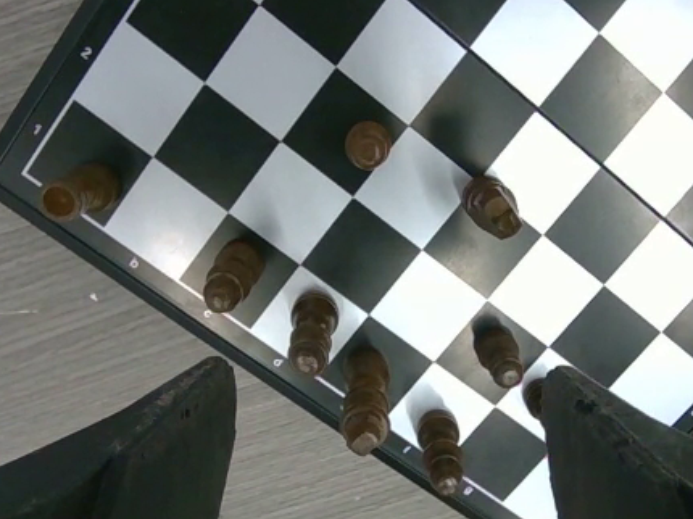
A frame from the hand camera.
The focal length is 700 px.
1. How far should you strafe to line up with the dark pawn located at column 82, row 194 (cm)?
left by 9.5
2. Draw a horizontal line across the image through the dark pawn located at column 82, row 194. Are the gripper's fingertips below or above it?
below
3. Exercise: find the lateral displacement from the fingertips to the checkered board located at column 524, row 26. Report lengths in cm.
right by 4.5
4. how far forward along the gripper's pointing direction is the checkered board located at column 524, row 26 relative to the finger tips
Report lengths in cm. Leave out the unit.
13.5
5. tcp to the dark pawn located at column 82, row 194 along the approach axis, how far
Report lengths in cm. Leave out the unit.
7.9
